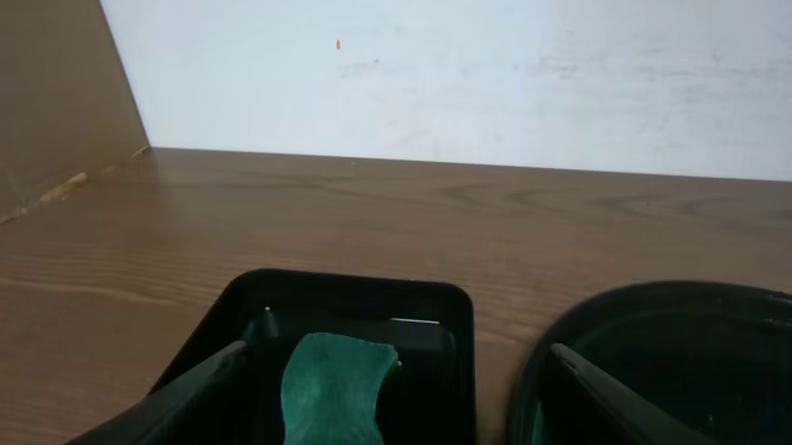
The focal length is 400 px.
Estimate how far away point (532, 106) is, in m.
0.574
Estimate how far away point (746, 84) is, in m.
0.526
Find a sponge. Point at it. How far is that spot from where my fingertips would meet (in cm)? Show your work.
Where the fingertips would meet: pixel (394, 365), depth ≈ 9.5 cm
Sponge: pixel (335, 376), depth ≈ 24.7 cm
Ahead = object depth - fingertip depth = 24.7 - 9.5 = 15.2 cm
Right of the fingertips ≈ -3.8 cm
Down from the fingertips ≈ 6.1 cm
Distance = √(ahead² + right² + down²) = √(15.2² + (-3.8)² + 6.1²) = 16.8 cm
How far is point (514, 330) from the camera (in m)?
0.323
